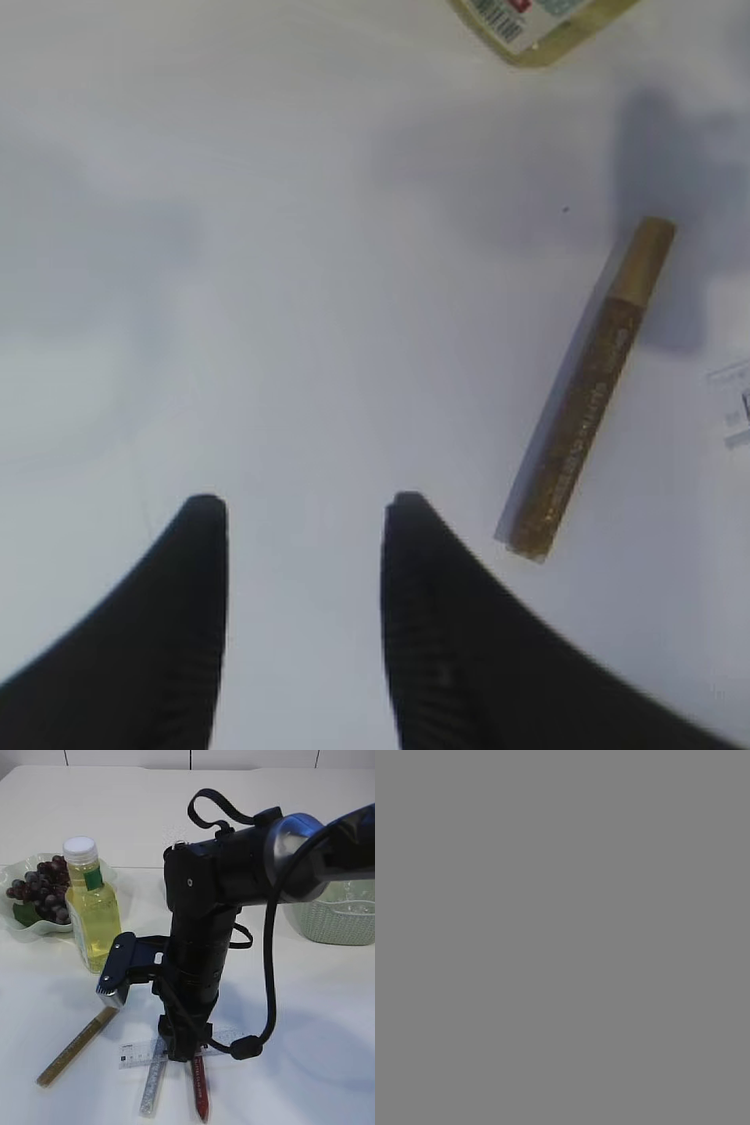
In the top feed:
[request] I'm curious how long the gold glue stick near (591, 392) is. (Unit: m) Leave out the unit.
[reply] 0.129
